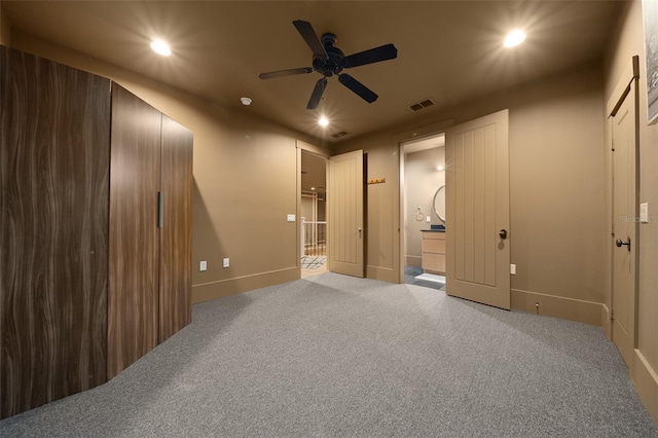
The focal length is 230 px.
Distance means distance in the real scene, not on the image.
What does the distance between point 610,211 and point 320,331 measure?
2.92 meters

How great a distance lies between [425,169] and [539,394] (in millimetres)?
4720

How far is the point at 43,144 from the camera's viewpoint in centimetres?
135

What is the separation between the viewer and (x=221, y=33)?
6.73 ft

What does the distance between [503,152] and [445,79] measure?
1112 mm

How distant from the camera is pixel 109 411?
1256 mm

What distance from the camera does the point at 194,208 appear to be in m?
2.99

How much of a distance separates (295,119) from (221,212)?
187cm

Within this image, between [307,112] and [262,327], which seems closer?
[262,327]

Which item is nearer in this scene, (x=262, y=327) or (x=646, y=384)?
(x=646, y=384)

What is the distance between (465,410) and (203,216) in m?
3.20

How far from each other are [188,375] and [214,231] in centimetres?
194

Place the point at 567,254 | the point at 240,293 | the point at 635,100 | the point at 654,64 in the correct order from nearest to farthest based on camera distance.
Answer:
1. the point at 654,64
2. the point at 635,100
3. the point at 567,254
4. the point at 240,293

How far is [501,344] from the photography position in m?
1.94

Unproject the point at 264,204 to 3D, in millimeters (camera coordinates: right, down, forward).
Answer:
(-1045, -242, 3766)

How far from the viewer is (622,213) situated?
183 centimetres

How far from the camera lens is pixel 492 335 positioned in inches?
82.7

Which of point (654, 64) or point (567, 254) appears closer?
point (654, 64)

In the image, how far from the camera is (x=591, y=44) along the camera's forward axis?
214cm

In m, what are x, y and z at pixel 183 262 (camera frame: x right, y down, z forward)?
(-1.45, 0.44, 2.32)

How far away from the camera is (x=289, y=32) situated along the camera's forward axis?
6.65 feet

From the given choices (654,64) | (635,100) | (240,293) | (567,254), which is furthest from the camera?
(240,293)

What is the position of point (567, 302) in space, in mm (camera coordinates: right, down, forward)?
(2545, 896, 2477)
